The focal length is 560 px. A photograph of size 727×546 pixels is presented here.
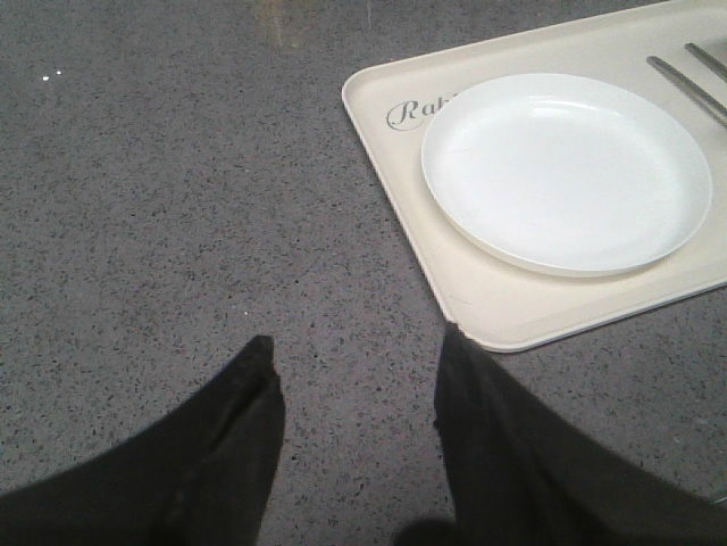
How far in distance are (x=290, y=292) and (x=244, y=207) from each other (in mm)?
81

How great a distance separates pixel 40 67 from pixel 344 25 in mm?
273

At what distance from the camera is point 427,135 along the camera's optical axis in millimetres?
397

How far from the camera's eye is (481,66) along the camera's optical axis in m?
0.470

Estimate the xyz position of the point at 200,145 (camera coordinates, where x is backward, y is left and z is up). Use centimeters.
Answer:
(-42.5, 12.5, 7.8)

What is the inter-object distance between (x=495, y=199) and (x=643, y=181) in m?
0.101

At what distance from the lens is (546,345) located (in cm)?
31.0

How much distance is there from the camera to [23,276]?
35.4 centimetres

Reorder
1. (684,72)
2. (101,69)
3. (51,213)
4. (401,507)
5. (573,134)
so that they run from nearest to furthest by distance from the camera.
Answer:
1. (401,507)
2. (51,213)
3. (573,134)
4. (684,72)
5. (101,69)

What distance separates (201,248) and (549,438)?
1.028 ft

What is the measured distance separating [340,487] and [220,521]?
0.671 ft

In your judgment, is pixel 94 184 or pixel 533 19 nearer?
pixel 94 184

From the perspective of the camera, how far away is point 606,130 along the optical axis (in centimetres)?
41.3

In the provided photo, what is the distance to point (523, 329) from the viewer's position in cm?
31.7

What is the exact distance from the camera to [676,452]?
0.895 feet

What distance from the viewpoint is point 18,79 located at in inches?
19.15

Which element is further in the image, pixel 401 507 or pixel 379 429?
pixel 379 429

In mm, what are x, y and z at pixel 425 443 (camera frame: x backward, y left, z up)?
(-280, -31, -98)

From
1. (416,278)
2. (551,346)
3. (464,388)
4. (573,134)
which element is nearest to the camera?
(464,388)

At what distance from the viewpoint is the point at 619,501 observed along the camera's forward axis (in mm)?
65

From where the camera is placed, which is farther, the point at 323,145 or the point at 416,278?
the point at 323,145

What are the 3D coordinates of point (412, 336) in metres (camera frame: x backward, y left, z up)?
(-0.317, -0.028, -0.050)

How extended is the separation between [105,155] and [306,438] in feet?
0.893
